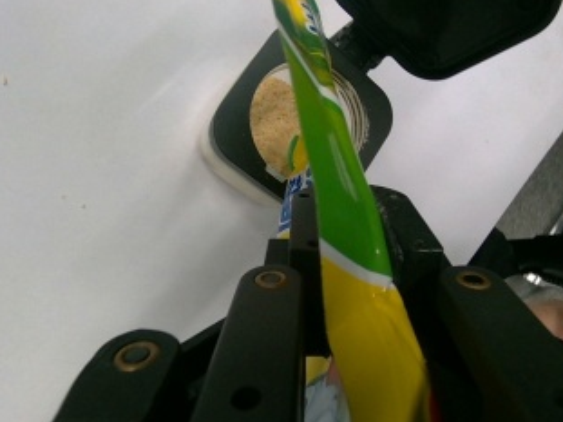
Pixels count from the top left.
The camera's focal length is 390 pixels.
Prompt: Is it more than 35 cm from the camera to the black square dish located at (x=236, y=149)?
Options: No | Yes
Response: No

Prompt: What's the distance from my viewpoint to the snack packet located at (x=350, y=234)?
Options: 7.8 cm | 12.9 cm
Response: 7.8 cm

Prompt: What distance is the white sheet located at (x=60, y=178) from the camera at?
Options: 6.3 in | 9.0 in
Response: 9.0 in

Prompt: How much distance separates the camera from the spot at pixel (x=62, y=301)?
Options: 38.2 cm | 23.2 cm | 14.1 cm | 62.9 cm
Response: 23.2 cm

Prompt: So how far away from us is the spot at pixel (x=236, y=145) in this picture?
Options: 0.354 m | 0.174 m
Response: 0.174 m

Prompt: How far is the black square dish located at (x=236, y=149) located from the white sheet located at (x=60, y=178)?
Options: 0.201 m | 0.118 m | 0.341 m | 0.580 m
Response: 0.118 m

